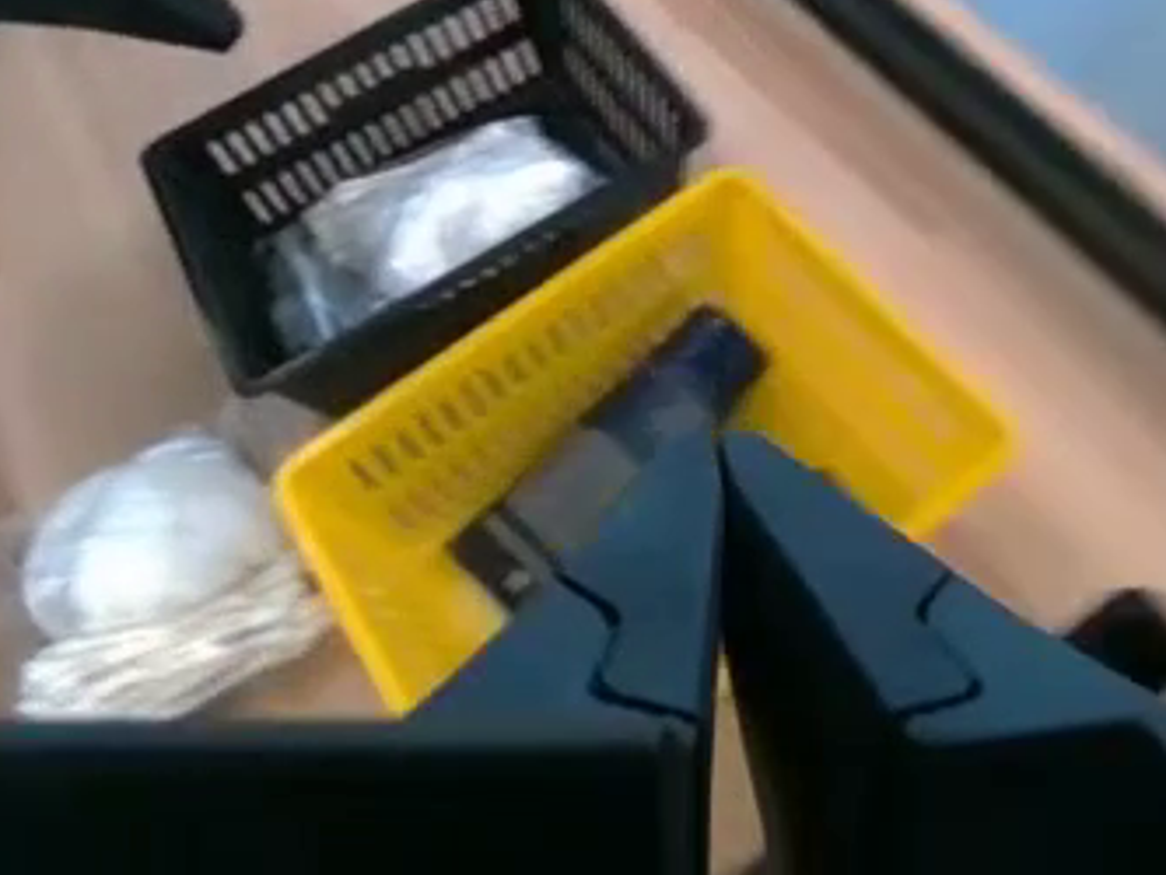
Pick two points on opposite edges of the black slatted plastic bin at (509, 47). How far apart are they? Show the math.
Physical size ~ 15.6 cm
Opposite edges: (198, 303), (653, 62)
Size in the image = sqrt((653 - 198)**2 + (303 - 62)**2) = 515 px
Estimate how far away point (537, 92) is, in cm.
41.6
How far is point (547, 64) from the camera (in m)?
0.413
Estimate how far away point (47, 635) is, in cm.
31.7
